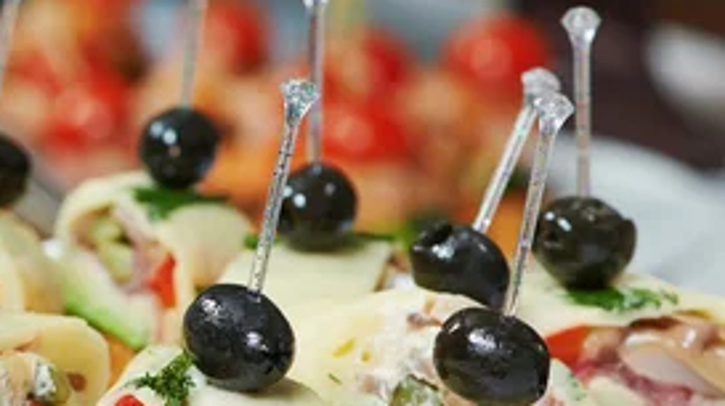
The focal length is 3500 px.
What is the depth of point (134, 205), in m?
0.800
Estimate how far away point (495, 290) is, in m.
0.721
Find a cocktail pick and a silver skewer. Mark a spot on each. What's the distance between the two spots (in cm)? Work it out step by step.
Cocktail pick: at (500, 333), depth ≈ 67.3 cm
Silver skewer: at (537, 184), depth ≈ 68.1 cm
Difference in the image plane ≈ 3.0 cm
Depth difference = 68.1 - 67.3 = 0.8 cm
Straight-line distance = √(difference in the image plane² + depth difference²) = √(3.0² + 0.8²) = 3.1 cm
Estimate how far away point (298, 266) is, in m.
0.776
